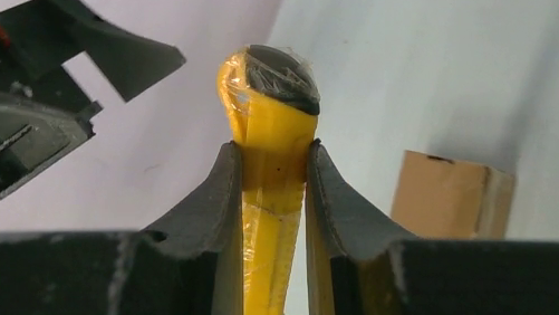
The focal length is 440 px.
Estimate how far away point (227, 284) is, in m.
0.066
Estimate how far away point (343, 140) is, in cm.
60.8
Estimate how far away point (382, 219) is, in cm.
8.2
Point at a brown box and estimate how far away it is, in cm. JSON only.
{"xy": [447, 198], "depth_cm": 39.4}
